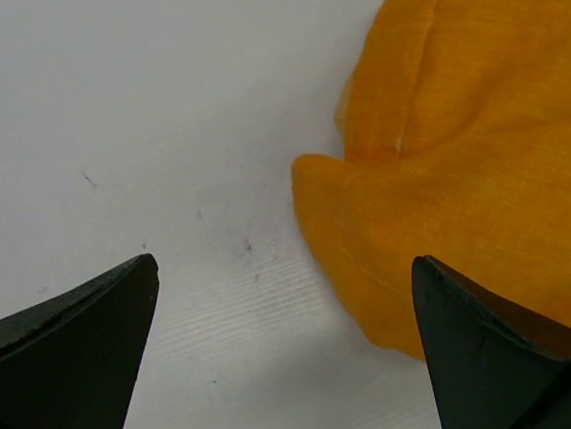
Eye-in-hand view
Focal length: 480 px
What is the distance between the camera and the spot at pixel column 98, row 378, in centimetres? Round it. 11 centimetres
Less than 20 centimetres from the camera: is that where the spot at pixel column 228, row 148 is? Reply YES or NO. NO
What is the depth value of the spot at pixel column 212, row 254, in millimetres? 348 millimetres
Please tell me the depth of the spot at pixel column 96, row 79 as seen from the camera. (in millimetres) 385 millimetres
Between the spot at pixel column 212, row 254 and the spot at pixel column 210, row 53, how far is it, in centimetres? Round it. 16 centimetres
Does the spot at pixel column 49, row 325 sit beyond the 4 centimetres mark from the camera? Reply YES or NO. YES
